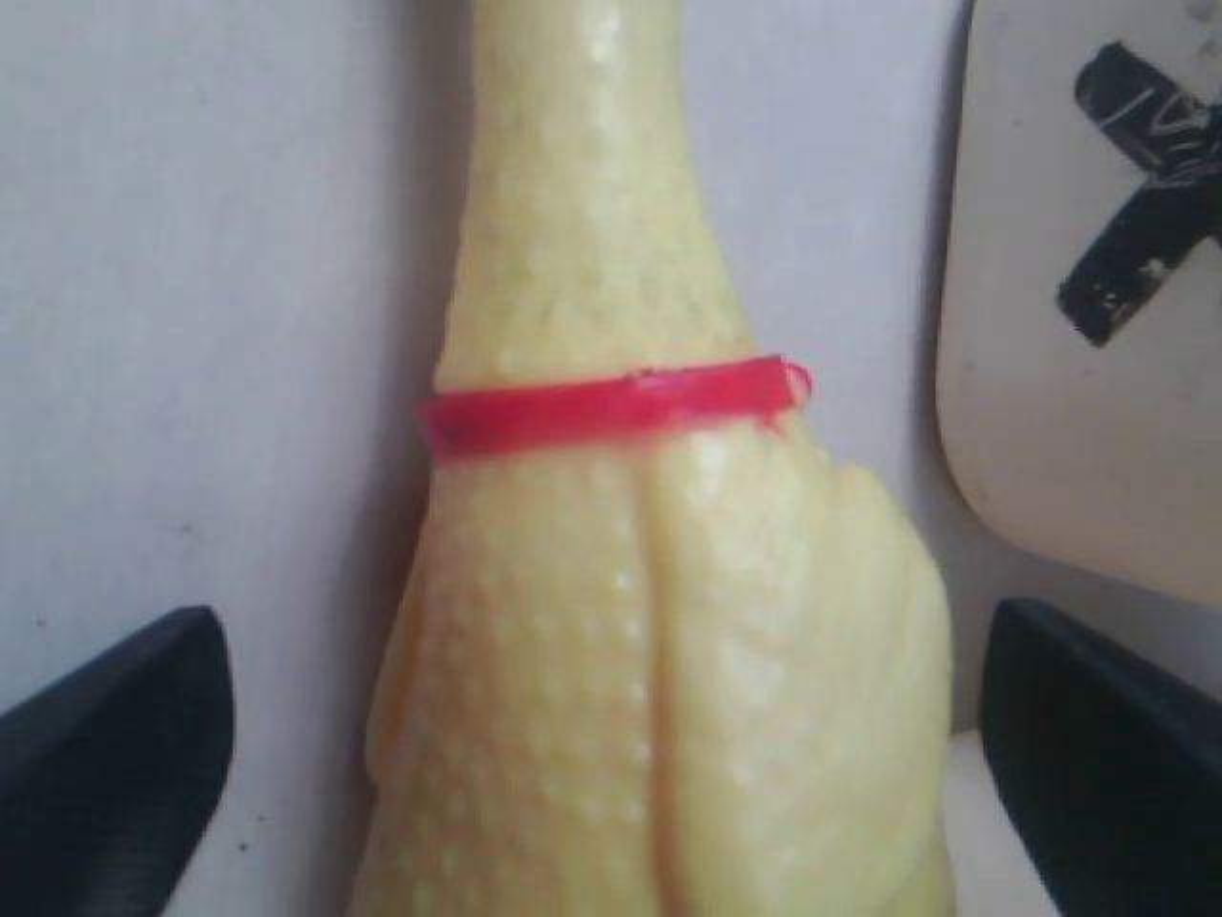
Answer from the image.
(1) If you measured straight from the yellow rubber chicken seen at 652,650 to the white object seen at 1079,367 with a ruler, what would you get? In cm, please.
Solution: 13 cm
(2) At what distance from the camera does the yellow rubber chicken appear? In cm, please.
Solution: 9 cm
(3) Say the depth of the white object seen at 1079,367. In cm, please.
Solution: 18 cm
